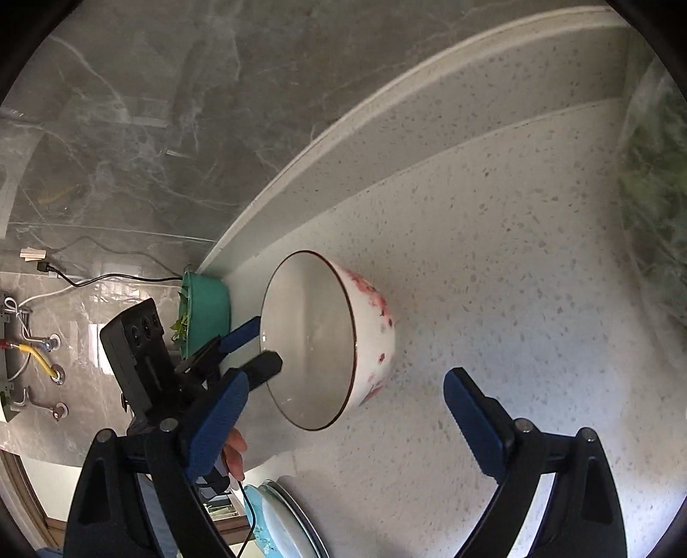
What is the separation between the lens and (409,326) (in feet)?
0.492

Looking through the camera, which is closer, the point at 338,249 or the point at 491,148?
the point at 491,148

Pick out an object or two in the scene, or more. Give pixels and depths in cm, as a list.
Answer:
- green basin (206, 309): 37.2 cm

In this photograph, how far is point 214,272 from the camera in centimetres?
40.9

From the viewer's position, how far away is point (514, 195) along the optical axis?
0.340 feet

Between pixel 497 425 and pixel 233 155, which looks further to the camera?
pixel 233 155

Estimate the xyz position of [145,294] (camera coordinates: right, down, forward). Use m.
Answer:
(-0.508, -0.002, 0.530)

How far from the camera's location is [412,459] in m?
0.137

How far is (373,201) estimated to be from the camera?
0.178 metres

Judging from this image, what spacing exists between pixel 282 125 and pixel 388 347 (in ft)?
0.449

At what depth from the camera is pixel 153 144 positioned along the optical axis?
0.373 ft

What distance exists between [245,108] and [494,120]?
133 millimetres

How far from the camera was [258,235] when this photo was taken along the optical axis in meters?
0.271

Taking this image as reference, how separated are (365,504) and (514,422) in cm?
16.1

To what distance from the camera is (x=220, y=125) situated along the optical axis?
117 mm

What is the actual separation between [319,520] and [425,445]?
18.2 centimetres

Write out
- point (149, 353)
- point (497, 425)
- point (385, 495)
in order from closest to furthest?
point (497, 425), point (385, 495), point (149, 353)

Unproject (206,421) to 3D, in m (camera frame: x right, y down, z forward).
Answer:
(-0.045, 0.041, 0.070)
